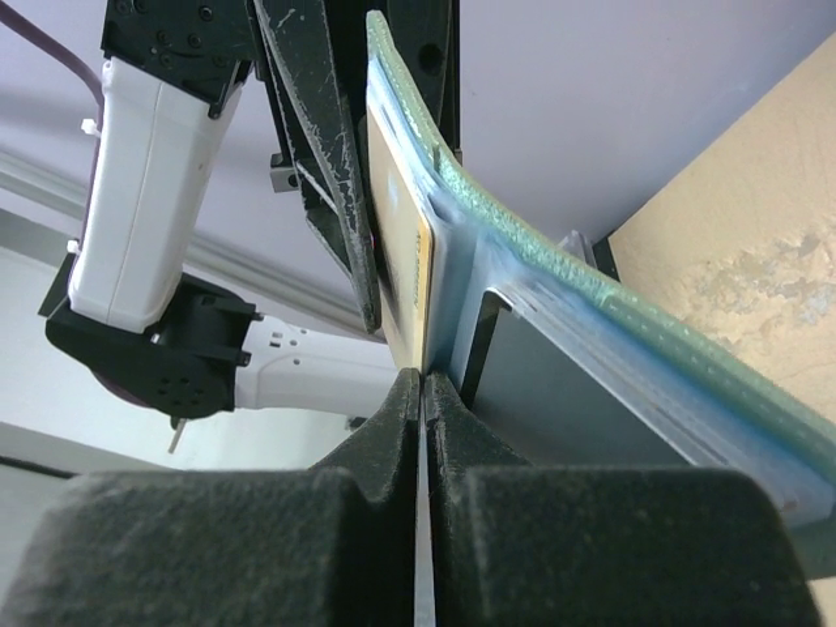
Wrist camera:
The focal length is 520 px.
Operator: Quick one: is the green cover @ column 562, row 267 leftward of the tool tip? Return a boolean.
Robot: false
Operator: Please find the distance between the tan-orange credit card @ column 399, row 248 and the gripper's fingertips. Report lengths in inches.
Robot: Approximately 1.5 in.
